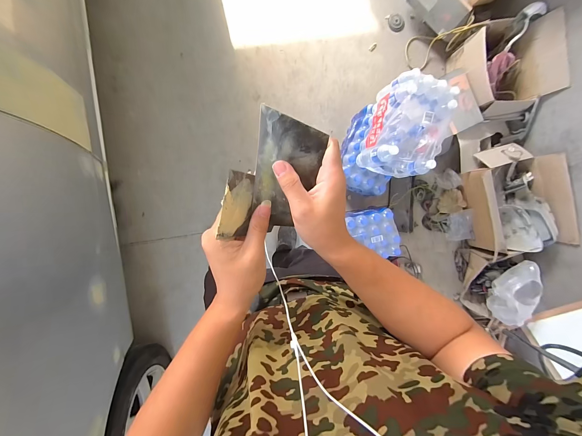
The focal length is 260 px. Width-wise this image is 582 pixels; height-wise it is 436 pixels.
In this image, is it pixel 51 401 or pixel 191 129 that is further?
pixel 191 129

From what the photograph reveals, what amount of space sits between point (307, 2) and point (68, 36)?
1.069 metres

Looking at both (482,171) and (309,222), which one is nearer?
(309,222)

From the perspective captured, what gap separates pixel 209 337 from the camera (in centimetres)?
30.3

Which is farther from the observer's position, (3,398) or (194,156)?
(194,156)

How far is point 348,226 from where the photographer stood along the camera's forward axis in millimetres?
1171

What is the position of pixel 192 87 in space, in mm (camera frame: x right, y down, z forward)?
(-480, -639, 1263)

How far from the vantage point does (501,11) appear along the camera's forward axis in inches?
47.83

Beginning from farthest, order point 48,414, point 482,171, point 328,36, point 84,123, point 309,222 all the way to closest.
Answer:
1. point 328,36
2. point 482,171
3. point 84,123
4. point 48,414
5. point 309,222

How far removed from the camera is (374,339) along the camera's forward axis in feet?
1.093

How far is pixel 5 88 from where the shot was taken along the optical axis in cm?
58.3

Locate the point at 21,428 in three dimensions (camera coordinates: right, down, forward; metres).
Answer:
(-0.553, 0.432, 0.529)

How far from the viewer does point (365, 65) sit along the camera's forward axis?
134.3 cm

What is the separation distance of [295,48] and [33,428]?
163.2cm

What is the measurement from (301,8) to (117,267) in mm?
1480

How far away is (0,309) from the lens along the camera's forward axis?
0.513 meters

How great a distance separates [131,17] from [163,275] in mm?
1240

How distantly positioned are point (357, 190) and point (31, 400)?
1299 mm

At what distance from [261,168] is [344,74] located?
129.4 centimetres

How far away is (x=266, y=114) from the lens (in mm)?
266

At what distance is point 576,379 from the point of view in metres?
0.264

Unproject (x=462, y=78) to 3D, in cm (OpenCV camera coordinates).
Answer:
(79.5, -65.1, 120.0)

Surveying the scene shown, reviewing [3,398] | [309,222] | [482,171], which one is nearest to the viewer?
[309,222]
